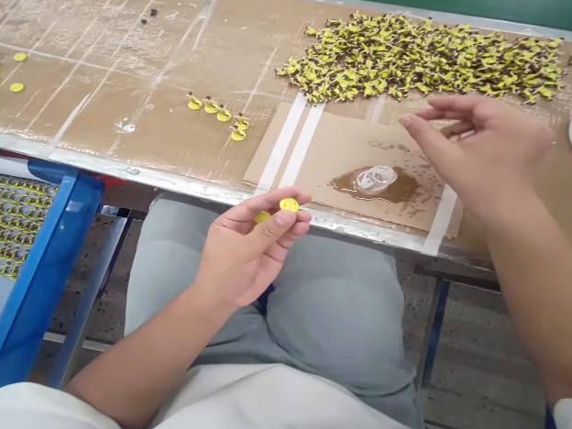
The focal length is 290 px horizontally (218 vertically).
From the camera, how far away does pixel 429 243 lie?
34.1 cm

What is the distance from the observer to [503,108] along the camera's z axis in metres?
0.235

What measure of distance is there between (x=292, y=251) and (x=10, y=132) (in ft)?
1.428

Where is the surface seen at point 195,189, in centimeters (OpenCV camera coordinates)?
(-10.7, -3.9, 32.3)

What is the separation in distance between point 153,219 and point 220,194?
0.145m

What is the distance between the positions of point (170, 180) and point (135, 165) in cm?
5.3

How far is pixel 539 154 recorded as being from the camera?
0.798 feet

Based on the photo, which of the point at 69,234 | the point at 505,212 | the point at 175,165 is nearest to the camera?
the point at 505,212

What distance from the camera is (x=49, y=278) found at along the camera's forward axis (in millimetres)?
464

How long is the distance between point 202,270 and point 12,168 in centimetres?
45.8

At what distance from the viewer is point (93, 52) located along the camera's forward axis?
0.333 m

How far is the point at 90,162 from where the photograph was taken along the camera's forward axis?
12.62 inches

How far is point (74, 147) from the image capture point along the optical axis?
0.318 meters

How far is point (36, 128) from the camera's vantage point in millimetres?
313

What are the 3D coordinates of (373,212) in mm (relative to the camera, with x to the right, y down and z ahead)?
(94, -6, 338)

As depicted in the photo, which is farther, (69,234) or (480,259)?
(69,234)

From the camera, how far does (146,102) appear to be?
0.332m

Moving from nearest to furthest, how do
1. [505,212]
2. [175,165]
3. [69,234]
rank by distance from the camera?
[505,212], [175,165], [69,234]

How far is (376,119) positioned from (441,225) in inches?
6.98

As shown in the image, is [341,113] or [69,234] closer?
[341,113]

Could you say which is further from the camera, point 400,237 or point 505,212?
point 400,237

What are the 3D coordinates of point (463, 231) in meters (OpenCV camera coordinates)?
(0.186, 0.021, 0.343)

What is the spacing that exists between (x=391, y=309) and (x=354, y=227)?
16.5 cm
